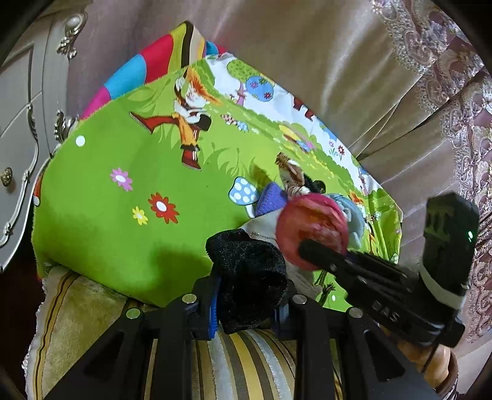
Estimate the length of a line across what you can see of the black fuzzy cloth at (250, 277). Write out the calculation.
Real size ≈ 3.3 cm
Edges: (220, 283), (286, 271)
Size in the image = sqrt((286 - 220)^2 + (283 - 271)^2) = 67 px
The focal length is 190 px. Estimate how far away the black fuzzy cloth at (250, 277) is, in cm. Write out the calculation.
Depth = focal length * real size / size in the image = 190 * 3.3 / 67 = 9.4 cm
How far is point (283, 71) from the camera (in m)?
0.457
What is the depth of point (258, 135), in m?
0.374
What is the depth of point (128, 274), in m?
0.125
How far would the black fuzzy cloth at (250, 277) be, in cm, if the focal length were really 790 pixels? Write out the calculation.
Depth = focal length * real size / size in the image = 790 * 3.3 / 67 = 38.9 cm
